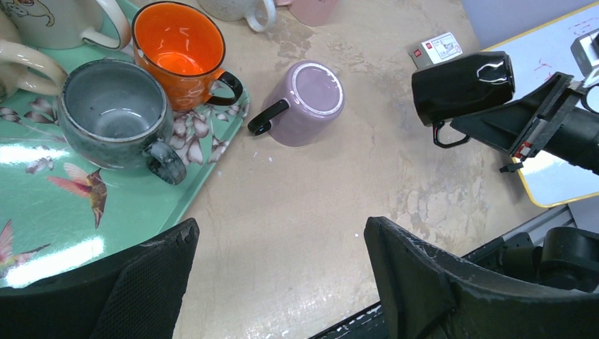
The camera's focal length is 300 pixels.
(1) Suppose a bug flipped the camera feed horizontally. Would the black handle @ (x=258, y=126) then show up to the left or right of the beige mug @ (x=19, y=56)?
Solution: left
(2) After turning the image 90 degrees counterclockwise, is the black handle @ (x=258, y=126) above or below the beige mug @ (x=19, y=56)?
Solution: above
